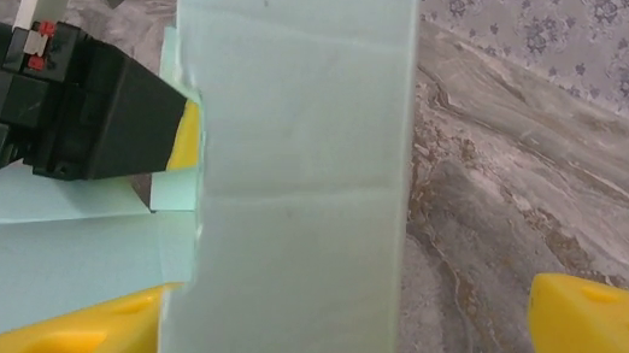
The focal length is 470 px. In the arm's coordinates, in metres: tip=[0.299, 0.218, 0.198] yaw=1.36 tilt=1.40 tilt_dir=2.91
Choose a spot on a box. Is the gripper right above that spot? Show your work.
Box: at (298, 134)
Spot straight below the gripper: (364, 300)
Gap right in the image ≈ -0.014 m
Gap up in the image ≈ -0.004 m
Image right, in the arm's axes = (cos(yaw), sin(yaw)) = (cos(1.36), sin(1.36)) = (0.209, 0.978)
Image up, in the arm's axes = (-sin(yaw), cos(yaw)) = (-0.978, 0.209)
Move = gap right · image right + gap up · image up = -0.014 · (0.209, 0.978) + (-0.004) · (-0.978, 0.209) = (0.001, -0.015) m
Goal = tip + move = (0.299, 0.218) + (0.001, -0.015) = (0.300, 0.203) m
Distance to move = √(0.001² + (-0.015)²) = 0.015 m
Lined up (within 0.02 m)? 0.015 < 0.02, so yes
